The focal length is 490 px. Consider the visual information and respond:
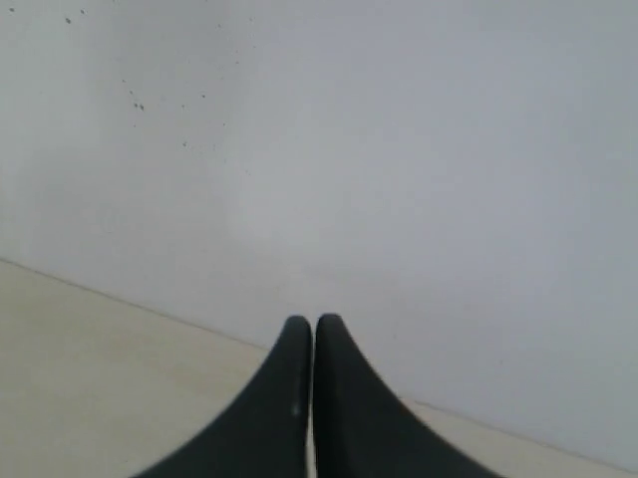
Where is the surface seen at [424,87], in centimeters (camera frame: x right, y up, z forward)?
(10.3, 12.8, 47.8)

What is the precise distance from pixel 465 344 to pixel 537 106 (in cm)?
27.8

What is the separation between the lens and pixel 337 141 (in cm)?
53.4

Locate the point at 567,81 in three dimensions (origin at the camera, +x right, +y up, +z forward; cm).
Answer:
(21.7, 12.0, 43.1)

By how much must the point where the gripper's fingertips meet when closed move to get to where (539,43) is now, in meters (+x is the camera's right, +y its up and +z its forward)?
(0.192, 0.183, 0.308)

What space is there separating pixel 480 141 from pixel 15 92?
61.8 cm

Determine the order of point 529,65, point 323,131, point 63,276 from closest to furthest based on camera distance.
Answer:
point 529,65, point 323,131, point 63,276

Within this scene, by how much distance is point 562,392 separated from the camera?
0.550 m

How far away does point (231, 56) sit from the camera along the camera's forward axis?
1.772ft

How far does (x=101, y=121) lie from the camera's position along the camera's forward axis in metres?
0.646

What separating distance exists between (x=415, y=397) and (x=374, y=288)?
16.0 cm

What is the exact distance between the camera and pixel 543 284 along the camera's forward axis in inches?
20.08

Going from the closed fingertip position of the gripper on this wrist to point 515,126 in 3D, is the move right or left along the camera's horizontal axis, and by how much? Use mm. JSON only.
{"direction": "right", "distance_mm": 185}

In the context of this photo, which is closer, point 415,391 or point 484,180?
point 484,180

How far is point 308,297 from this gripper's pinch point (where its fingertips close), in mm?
516

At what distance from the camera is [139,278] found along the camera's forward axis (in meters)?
0.735

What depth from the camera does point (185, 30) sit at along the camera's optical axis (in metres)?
0.549

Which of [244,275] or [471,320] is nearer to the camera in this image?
[471,320]

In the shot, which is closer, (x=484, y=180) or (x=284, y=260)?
(x=484, y=180)

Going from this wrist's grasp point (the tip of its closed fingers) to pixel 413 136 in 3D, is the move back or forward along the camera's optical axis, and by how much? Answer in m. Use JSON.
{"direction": "forward", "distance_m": 0.381}

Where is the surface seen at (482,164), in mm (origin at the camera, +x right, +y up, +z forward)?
(163, 53, 487)

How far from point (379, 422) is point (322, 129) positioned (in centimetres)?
47.9

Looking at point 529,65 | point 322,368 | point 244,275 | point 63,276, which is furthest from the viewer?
point 63,276

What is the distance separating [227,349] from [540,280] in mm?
420

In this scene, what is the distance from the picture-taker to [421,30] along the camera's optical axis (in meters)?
0.459

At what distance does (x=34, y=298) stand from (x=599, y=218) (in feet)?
2.525

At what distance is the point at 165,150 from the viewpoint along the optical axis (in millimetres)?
626
